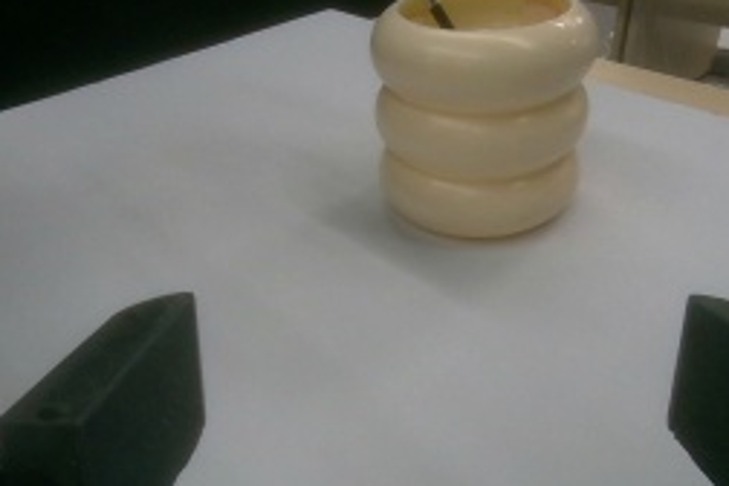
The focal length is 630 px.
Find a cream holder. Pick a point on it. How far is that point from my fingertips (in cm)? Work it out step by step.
Where the fingertips would meet: at (428, 320), depth ≈ 11.2 cm
Cream holder: at (484, 96), depth ≈ 26.0 cm
Forward = object depth − fingertip depth = 26.0 − 11.2 = 14.8 cm
Right of the fingertips ≈ 3.5 cm
Down from the fingertips ≈ -8.4 cm
Straight-line distance = √(forward² + right² + down²) = √(14.8² + 3.5² + (-8.4)²) = 17.4 cm
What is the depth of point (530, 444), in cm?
21.7
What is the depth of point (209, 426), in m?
0.232
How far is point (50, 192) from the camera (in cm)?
37.5
